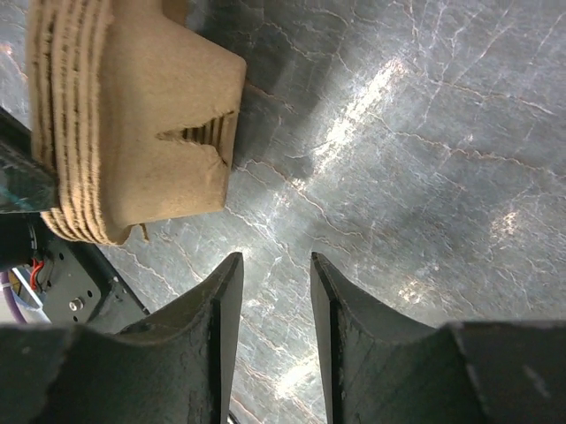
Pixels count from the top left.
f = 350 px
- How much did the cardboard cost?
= Can't tell from the photo.
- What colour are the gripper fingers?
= The gripper fingers are black.
- Work out which of the carrier at (133,133) and the point at (58,308) is closer to the camera.
= carrier at (133,133)
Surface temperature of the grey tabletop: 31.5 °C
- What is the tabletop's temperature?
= The tabletop's temperature is 31.5 °C.
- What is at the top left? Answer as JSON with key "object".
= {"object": "stack of folded cardboard pieces"}
